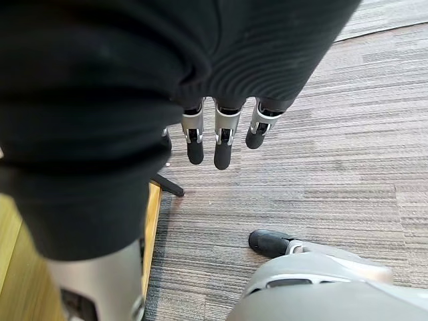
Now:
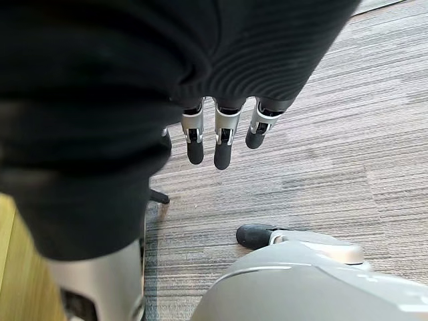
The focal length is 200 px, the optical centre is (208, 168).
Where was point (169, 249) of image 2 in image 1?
[178, 242]
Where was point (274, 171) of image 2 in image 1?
[297, 179]
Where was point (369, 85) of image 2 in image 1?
[409, 102]
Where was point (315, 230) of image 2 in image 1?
[333, 246]
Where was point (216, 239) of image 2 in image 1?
[227, 240]
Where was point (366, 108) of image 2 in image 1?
[404, 125]
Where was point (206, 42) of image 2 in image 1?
on the gripper
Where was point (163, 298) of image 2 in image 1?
[166, 290]
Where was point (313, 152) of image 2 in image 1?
[341, 164]
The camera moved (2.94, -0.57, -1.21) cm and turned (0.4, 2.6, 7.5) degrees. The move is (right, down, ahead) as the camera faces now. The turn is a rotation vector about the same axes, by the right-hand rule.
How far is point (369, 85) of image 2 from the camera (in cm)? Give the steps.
In image 1: (409, 102)
Lens distortion: too large to triangulate
Depth ≈ 53.6 cm
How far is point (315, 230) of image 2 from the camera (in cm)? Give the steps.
In image 1: (333, 246)
Lens distortion: small
Without the rotation = (333, 246) rotated by (-0.4, -2.6, -7.5) degrees = (330, 229)
Disparity in x = 330 − 315 = 15 px
Pixels from centre = 330 − 208 = 122 px
Depth = (focal length × move right − pixels from centre × move ahead) / disparity = (200 × 2.94 − 122 × (-1.21)) / 15 = (588 − (-147.62)) / 15 = 735.62 / 15 = 49.0 cm
